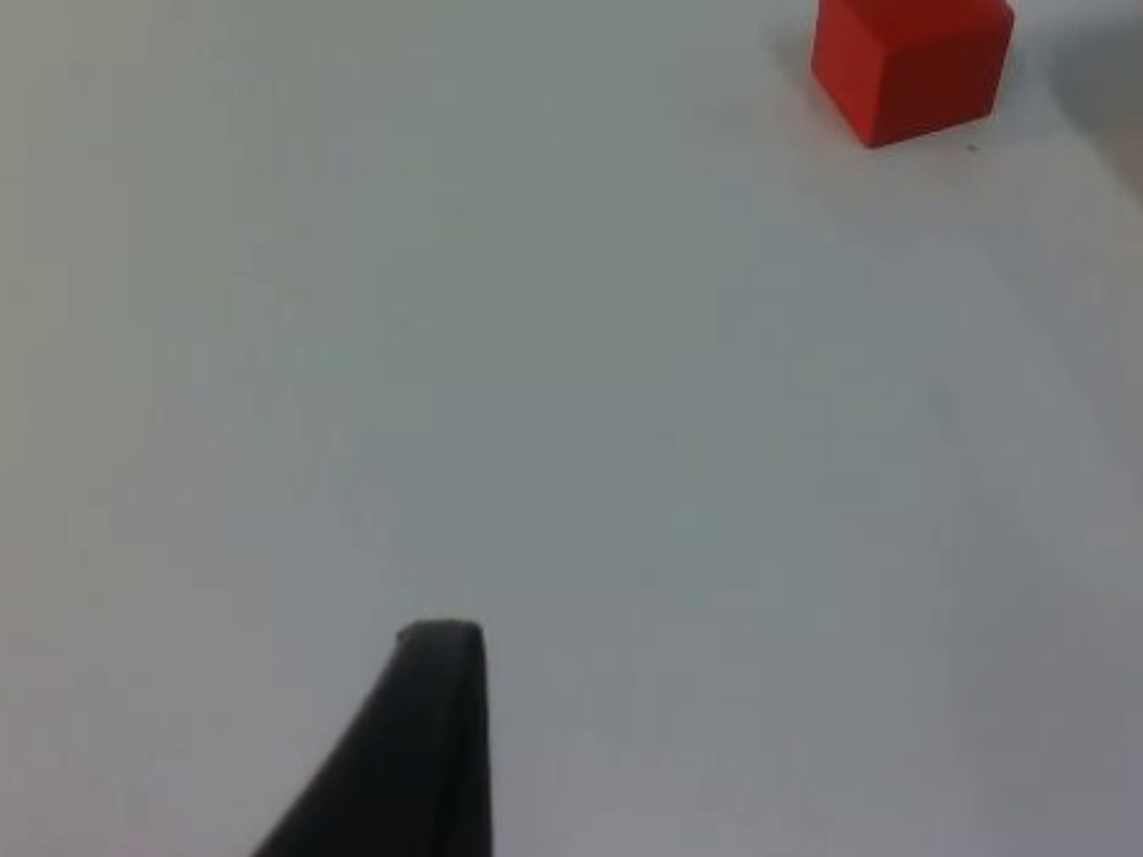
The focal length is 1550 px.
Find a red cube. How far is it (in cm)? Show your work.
Pixel: (911, 36)
Opposite edges: (815, 67), (1012, 11)
Span in the image = sqrt((1012 - 815)^2 + (67 - 11)^2) = 205 px
Real span ≈ 7.2 cm
Depth = focal length * real span / span in the image = 1550 * 7.2 / 205 = 54.4 cm
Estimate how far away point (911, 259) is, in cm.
52.3
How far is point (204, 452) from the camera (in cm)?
48.3
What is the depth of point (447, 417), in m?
0.488
